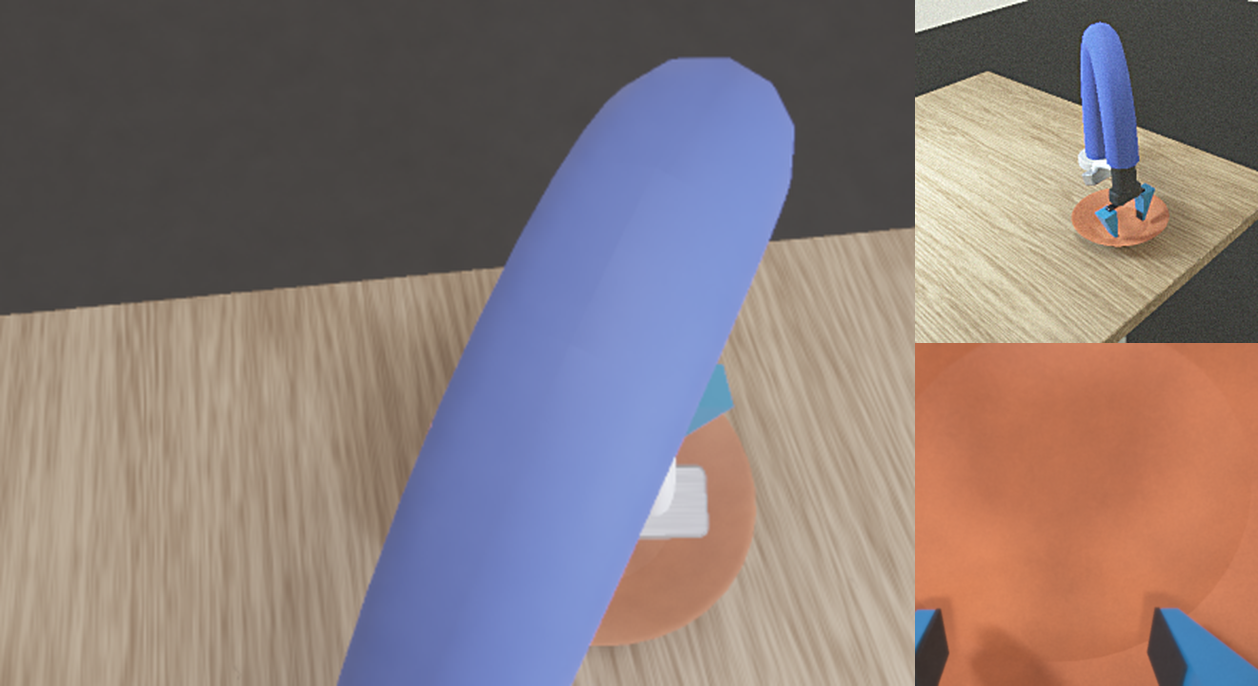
The camera's distance to point (927, 377) comes out to 6.6 centimetres.
In camera coordinates, the plate located at (1045, 506) has a depth of 8.4 centimetres.
Point (1004, 514) lies at a distance from the plate located at (1045, 506) of about 1.1 centimetres.
The photo places point (1097, 576) at a depth of 9.7 centimetres.
The camera is separated from point (966, 553) by 8.6 centimetres.
The segment joining point (1021, 481) and point (966, 553) has a length of 2.7 centimetres.
The distance from point (1097, 576) to point (927, 377) is 7.1 centimetres.
